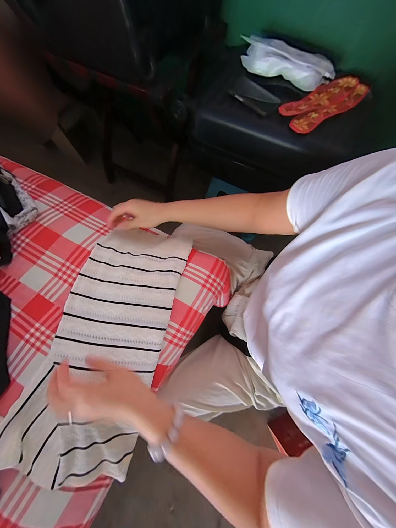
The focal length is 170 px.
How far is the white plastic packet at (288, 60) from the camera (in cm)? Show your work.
Endpoints: (241, 36), (334, 68)
True size ≈ 27.5 cm
Size in the image = √((334 - 241)² + (68 - 36)²) = 98 px
Depth = focal length × true size / size in the image = 170 × 27.5 / 98 = 47.7 cm
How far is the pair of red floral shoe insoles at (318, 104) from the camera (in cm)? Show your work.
Endpoints: (289, 127), (369, 87)
True size ≈ 24.5 cm
Size in the image = √((369 - 289)² + (127 - 87)²) = 89 px
Depth = focal length × true size / size in the image = 170 × 24.5 / 89 = 46.8 cm
